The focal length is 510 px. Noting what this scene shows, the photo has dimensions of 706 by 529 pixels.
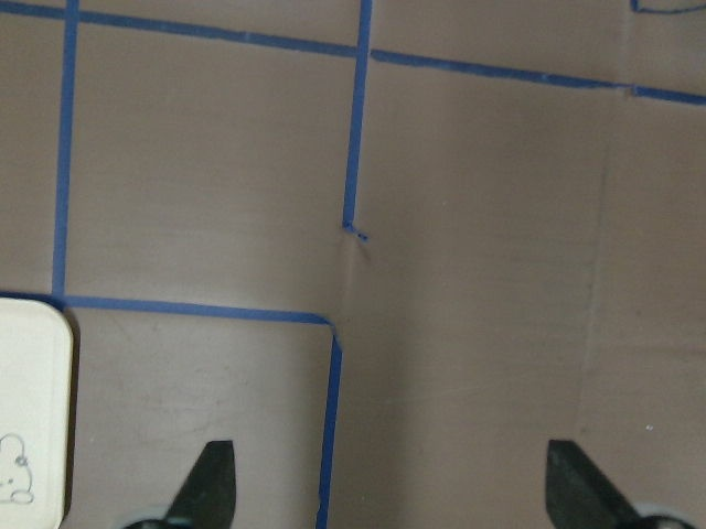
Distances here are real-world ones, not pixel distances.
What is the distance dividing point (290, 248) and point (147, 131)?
0.509ft

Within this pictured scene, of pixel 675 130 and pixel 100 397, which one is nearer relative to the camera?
pixel 100 397

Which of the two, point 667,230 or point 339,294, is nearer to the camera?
point 339,294

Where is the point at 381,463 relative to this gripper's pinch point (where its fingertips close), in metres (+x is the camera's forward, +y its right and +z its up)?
(0.318, 0.011, -0.127)

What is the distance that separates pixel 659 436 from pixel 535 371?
14.9 cm

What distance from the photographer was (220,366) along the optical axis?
0.454m

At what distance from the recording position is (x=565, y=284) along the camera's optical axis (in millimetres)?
483

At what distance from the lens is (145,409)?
451 millimetres

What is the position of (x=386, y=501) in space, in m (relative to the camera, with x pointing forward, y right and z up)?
(0.482, 0.029, -0.222)

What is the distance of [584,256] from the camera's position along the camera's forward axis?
0.482 m

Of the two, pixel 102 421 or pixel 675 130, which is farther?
pixel 675 130

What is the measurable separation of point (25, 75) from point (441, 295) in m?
0.399

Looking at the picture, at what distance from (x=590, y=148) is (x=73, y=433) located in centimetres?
53.1

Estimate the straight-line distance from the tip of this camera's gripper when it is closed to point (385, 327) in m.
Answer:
0.308

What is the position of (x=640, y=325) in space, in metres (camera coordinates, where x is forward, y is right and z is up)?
(0.495, 0.275, -0.057)

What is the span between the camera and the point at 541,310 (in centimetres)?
48.2

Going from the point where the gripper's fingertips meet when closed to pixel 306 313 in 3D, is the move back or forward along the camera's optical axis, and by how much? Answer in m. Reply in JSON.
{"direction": "forward", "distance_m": 0.298}

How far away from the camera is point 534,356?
485 mm

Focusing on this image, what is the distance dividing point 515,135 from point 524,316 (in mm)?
168

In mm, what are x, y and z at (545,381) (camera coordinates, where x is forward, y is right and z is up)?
(489, 181, -110)

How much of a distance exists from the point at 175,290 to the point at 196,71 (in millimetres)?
188

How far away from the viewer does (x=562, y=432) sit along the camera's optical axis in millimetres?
495

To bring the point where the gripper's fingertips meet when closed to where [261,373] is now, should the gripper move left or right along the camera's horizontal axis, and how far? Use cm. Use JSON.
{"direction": "left", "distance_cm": 9.7}

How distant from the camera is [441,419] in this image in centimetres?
48.1

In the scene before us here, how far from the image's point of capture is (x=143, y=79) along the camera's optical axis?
0.428 metres
